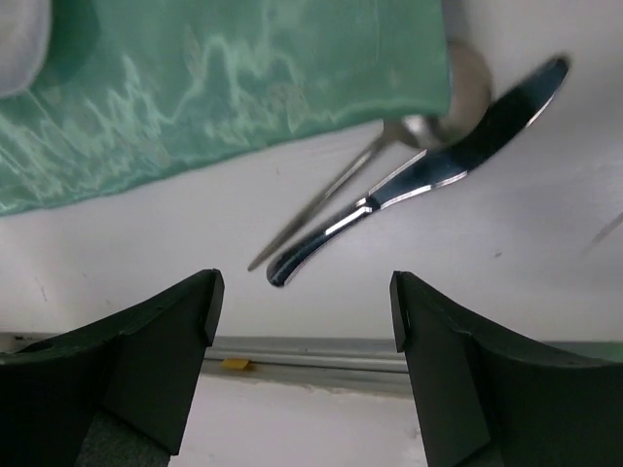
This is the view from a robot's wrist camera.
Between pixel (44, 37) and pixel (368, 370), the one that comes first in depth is pixel (44, 37).
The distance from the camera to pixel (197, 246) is thirty-two centimetres.
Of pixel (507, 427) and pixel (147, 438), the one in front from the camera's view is pixel (507, 427).
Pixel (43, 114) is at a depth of thirty-one centimetres.
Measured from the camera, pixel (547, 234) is nineteen centimetres away.
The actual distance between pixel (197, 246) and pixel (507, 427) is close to twenty-nine centimetres.
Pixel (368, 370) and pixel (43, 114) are thirty-three centimetres apart.
